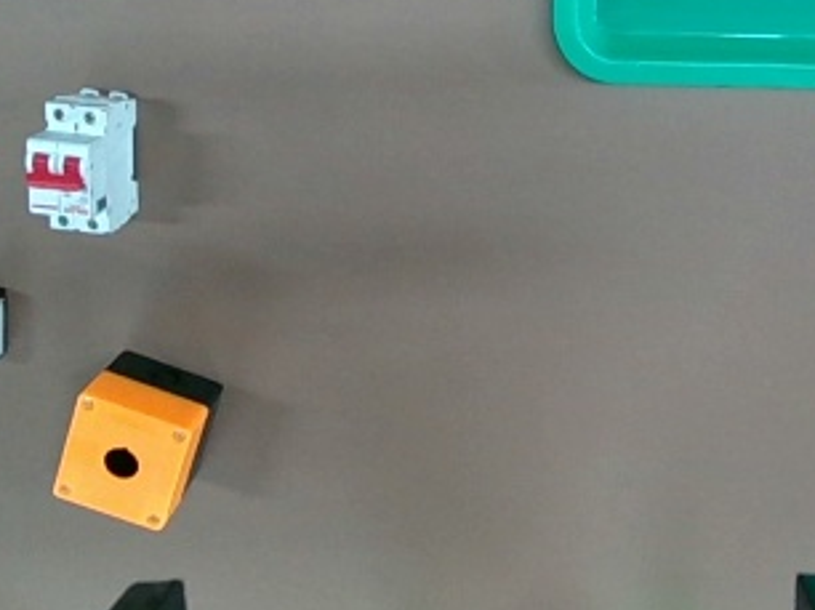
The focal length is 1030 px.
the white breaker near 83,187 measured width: 6.2 cm
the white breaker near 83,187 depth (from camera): 57.7 cm
